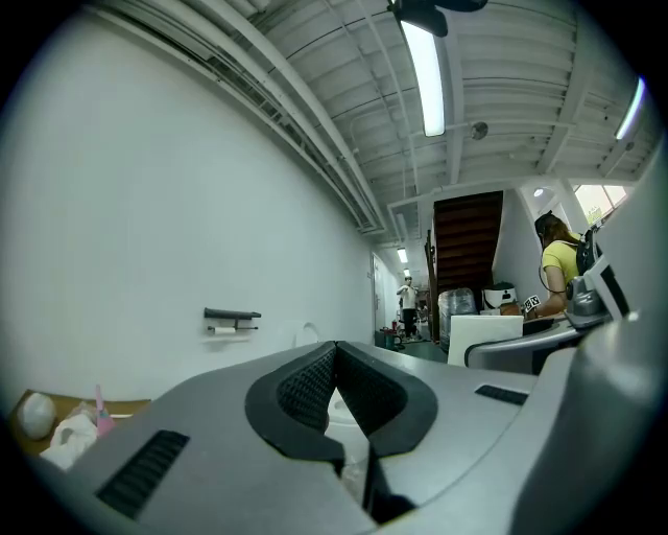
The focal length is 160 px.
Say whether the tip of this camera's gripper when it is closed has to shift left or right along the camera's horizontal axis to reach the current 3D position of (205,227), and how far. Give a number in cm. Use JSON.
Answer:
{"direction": "left", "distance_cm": 70.3}

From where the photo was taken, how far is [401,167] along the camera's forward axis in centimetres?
189.7

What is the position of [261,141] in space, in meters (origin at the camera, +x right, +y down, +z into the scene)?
(-0.623, -1.057, 1.075)

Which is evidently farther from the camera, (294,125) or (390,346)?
(390,346)

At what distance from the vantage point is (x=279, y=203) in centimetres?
122.8

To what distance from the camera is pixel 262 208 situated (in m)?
1.066

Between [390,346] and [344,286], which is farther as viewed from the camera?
[390,346]

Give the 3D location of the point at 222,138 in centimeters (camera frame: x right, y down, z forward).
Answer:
(-76.1, -86.6, 76.7)

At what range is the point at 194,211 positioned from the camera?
25.44 inches

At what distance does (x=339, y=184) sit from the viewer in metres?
2.054

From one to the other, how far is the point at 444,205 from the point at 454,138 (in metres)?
1.239

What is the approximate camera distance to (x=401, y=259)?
172.93 inches

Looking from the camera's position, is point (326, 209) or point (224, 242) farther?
point (326, 209)

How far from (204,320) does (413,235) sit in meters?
3.813

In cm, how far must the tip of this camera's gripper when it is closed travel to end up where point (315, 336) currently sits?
136.0

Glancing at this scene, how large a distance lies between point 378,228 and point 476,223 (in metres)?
1.901

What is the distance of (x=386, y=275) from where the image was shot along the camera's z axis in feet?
15.282

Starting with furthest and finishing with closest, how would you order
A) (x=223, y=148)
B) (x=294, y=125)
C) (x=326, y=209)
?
(x=326, y=209)
(x=294, y=125)
(x=223, y=148)

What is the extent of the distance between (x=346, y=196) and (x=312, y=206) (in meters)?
0.683

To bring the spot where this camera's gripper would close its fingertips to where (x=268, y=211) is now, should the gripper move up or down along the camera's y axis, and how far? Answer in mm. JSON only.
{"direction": "up", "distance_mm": 462}

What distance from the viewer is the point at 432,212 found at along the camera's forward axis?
2437 millimetres

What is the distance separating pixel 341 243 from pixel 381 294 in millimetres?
2186

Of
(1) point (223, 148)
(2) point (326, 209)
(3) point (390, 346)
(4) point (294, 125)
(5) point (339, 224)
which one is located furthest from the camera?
(3) point (390, 346)

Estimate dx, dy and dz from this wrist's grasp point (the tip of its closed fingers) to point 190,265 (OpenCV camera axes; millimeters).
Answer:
(-713, -49, 506)

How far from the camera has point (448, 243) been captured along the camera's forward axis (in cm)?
267.7

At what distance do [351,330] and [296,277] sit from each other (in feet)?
4.083

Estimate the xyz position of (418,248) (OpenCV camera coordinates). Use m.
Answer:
(2.216, -0.448, 3.882)
